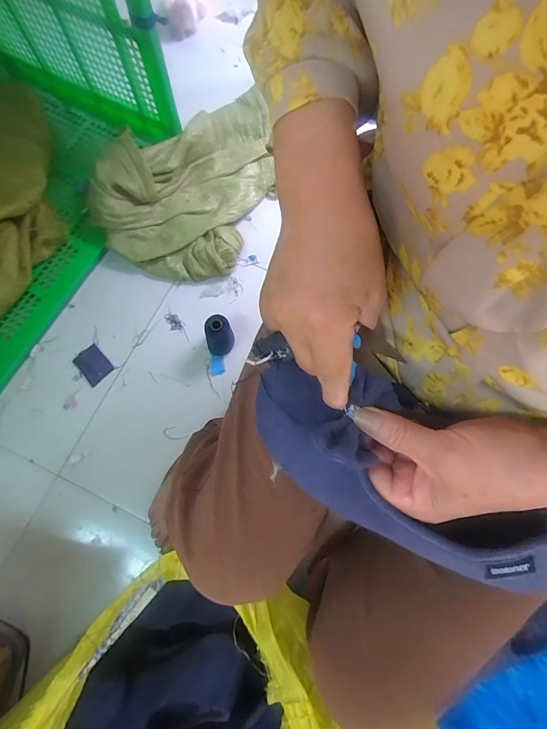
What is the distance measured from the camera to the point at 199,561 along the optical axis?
0.285m

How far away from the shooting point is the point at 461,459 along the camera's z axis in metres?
0.213

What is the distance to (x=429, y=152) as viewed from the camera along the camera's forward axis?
0.531 feet

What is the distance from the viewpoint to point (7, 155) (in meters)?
0.837

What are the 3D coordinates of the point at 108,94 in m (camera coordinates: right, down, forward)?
(-0.410, -0.672, 0.898)

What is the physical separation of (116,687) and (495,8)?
75.4cm

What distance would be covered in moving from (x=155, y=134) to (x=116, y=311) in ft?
1.635

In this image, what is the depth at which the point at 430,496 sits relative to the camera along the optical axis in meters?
0.227

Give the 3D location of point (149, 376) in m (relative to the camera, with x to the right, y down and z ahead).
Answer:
(-0.276, 0.027, 0.800)

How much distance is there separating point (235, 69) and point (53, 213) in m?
0.691

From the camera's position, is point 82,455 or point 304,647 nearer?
point 304,647

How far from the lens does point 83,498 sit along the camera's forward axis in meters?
0.739

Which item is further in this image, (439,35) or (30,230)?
(30,230)

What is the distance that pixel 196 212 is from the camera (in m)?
0.862

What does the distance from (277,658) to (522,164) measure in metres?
0.486

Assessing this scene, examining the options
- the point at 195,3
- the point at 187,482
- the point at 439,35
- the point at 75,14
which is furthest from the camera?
the point at 195,3

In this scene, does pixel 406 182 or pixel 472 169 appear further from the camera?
pixel 406 182

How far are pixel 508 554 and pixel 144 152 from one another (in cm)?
96.3

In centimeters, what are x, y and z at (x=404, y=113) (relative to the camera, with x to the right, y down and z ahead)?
(5.8, -11.1, 16.0)

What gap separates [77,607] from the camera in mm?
669

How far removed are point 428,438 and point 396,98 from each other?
18.1cm

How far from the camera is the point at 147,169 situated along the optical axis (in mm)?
824

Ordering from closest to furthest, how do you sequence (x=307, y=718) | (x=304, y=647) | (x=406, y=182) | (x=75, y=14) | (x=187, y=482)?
(x=406, y=182) < (x=187, y=482) < (x=307, y=718) < (x=304, y=647) < (x=75, y=14)
